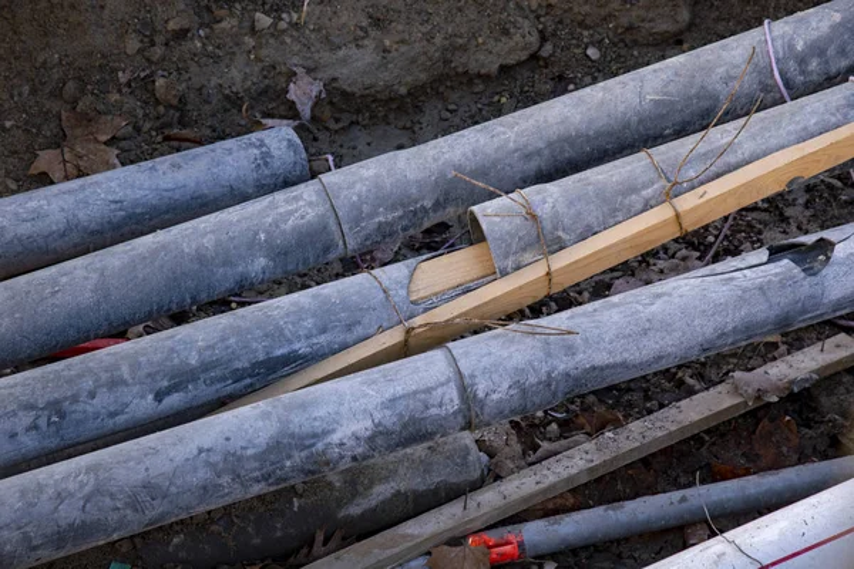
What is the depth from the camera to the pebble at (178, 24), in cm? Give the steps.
Opposite edges: (166, 24), (191, 24)
Physical span parallel to the image plane ~ 11.4 cm
Apparent span = 191 - 166 = 25 px
Focal length ~ 1080 px
Depth = focal length * physical span / apparent span = 1080 * 11.4 / 25 = 492.5 cm
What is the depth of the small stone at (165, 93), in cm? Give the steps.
Opposite edges: (167, 77), (167, 106)
Physical span parallel to the image plane ~ 13.1 cm
Apparent span = 106 - 77 = 29 px
Depth = focal length * physical span / apparent span = 1080 * 13.1 / 29 = 487.9 cm
